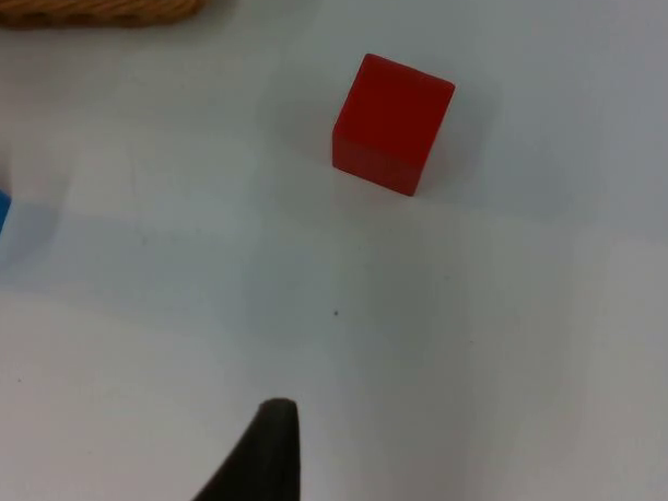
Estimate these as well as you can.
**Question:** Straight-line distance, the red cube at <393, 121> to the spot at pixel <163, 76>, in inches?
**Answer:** 5.7 in.

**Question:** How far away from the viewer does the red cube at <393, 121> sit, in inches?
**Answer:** 13.0 in.

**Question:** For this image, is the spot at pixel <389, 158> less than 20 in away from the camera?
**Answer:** Yes.

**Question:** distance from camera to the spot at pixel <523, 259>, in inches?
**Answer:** 14.3 in.

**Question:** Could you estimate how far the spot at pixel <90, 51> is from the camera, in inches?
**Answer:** 15.4 in.

